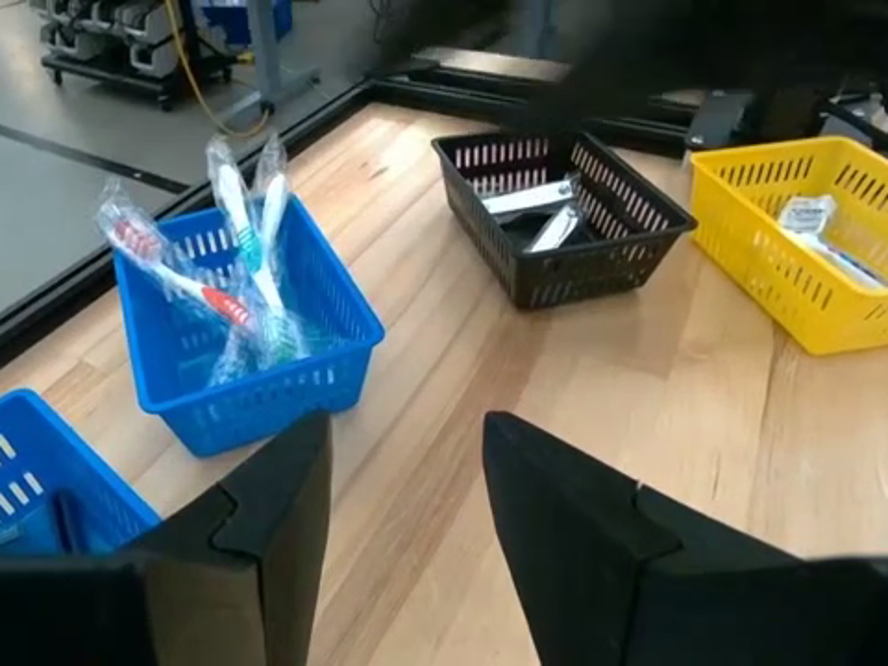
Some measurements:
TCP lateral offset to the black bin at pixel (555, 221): 5.0 inches to the right
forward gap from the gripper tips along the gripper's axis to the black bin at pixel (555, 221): 12.6 inches
